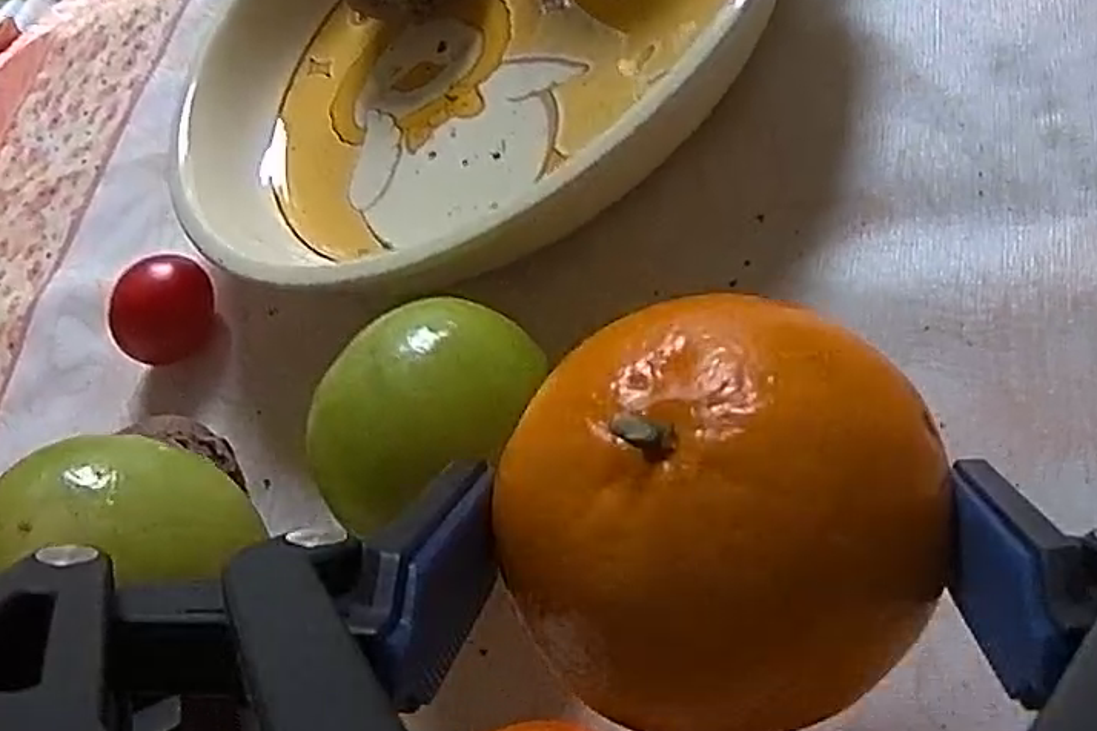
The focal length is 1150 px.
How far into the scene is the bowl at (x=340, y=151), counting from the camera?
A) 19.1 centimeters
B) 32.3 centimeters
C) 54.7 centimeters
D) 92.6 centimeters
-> B
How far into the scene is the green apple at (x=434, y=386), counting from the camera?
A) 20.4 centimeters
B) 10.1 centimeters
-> A
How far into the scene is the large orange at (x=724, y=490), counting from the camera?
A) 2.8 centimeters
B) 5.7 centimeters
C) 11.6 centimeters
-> C
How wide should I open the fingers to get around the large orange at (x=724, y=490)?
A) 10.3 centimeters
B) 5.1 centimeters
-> B
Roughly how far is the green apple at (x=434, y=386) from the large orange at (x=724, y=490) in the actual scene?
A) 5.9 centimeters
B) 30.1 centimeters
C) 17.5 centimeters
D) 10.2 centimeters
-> D
